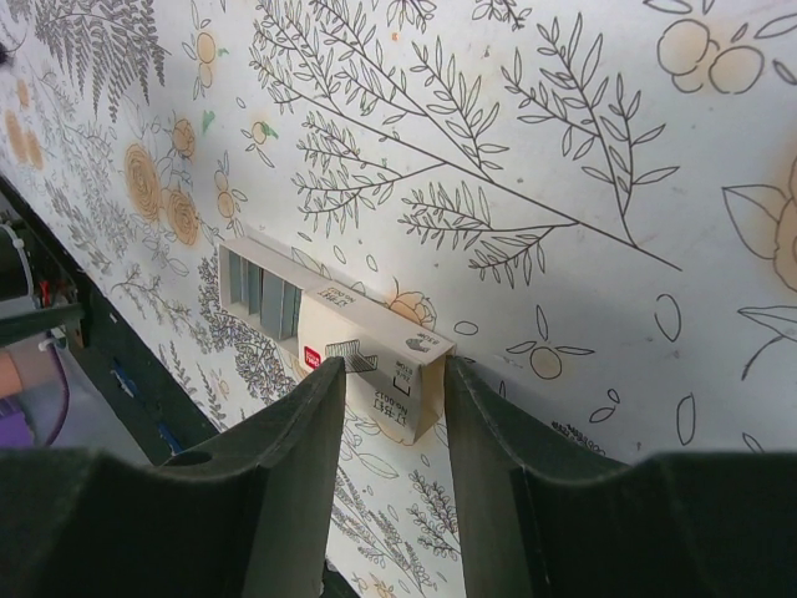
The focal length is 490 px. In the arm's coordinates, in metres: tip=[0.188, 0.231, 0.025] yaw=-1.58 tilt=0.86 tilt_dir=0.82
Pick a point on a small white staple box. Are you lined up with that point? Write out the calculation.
Small white staple box: at (394, 358)
Spot straight below the gripper: (394, 367)
Gap right in the image: about 0.002 m
Gap up in the image: about 0.004 m
Image right, in the arm's axes = (cos(yaw), sin(yaw)) = (cos(-1.58), sin(-1.58)) = (-0.009, -1.000)
Image up, in the arm's axes = (-sin(yaw), cos(yaw)) = (1.000, -0.009)
Move = gap right * image right + gap up * image up = 0.002 * (-0.009, -1.000) + 0.004 * (1.000, -0.009) = (0.004, -0.002) m
Target = tip + move = (0.188, 0.231) + (0.004, -0.002) = (0.192, 0.229) m
Distance to move = sqrt(0.004^2 + (-0.002)^2) = 0.004 m
Lined up (within 0.02 m)? 0.004 < 0.02, so yes
